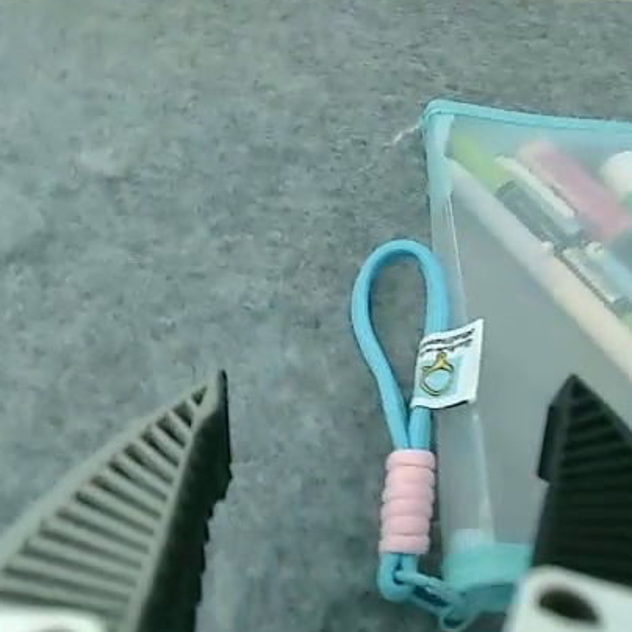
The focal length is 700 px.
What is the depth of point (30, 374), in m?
0.249
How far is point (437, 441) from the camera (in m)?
0.235
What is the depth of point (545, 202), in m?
0.284
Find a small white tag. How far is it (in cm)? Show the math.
Location: (448, 365)
Edge pixels: (416, 359), (480, 366)
Apparent span = √((480 - 416)² + (366 - 359)²) = 64 px
True span ≈ 2.3 cm
Depth = focal length × true span / apparent span = 700 × 2.3 / 64 = 25.2 cm
